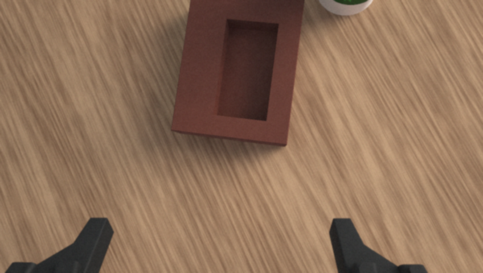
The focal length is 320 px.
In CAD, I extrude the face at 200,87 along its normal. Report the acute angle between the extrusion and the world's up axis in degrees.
0°.
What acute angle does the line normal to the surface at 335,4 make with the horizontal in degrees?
1°.
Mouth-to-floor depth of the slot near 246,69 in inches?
0.5 inches.
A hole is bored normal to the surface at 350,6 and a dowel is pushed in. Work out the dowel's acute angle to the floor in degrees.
1°.
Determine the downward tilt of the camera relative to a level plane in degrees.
83°.
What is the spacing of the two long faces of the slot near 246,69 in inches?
1.4 inches.
